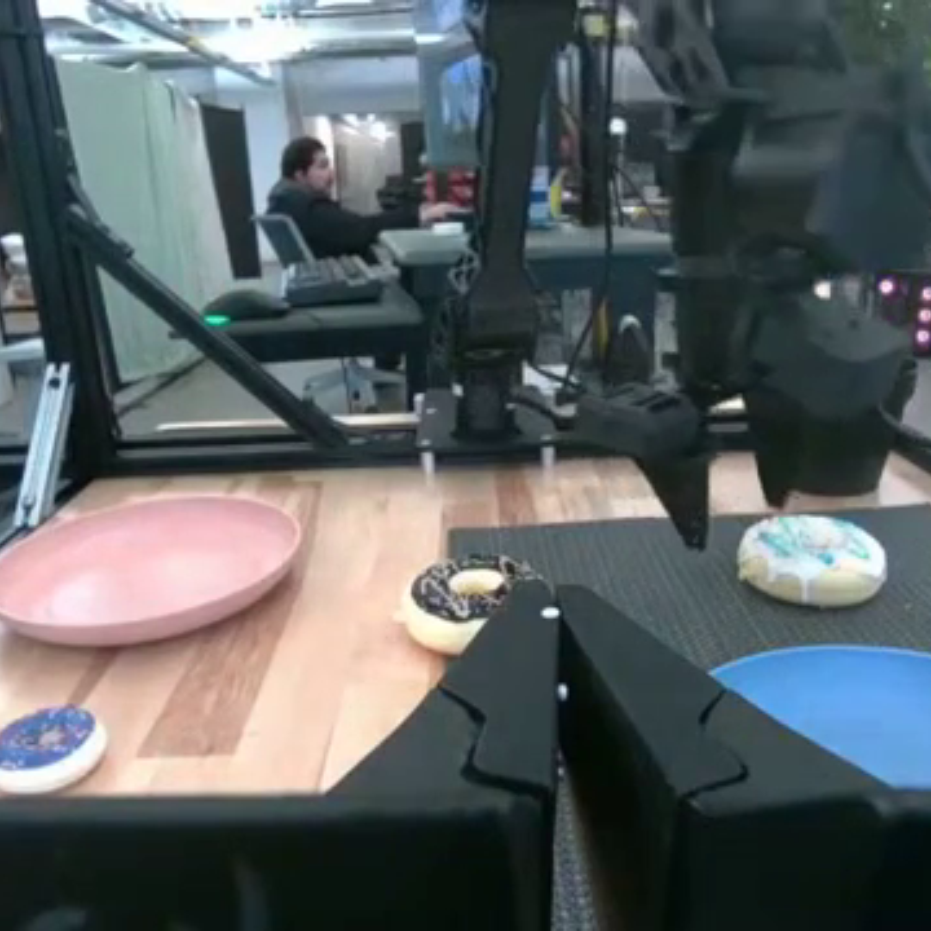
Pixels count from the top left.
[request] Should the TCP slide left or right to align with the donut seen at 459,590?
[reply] left
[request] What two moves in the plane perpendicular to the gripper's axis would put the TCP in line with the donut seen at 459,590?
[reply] left 17 mm; down 172 mm
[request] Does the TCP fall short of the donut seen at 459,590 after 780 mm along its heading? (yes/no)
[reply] no
